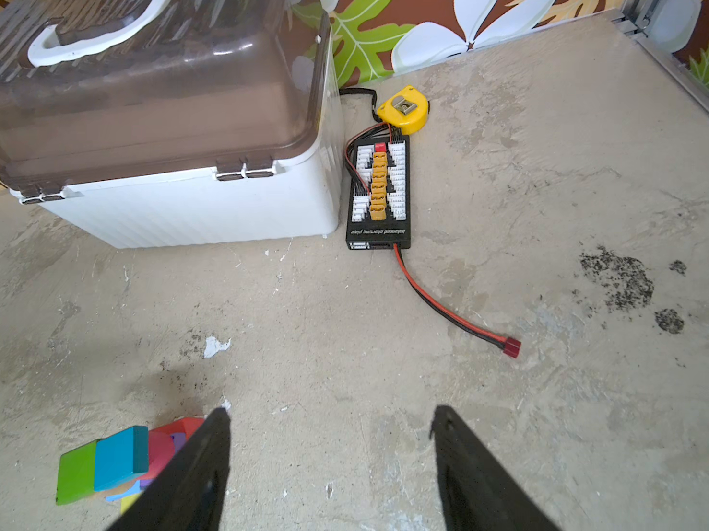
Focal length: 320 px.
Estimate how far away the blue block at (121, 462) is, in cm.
21.3
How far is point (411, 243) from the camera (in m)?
0.34
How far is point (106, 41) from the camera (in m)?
0.23
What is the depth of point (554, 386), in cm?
25.7
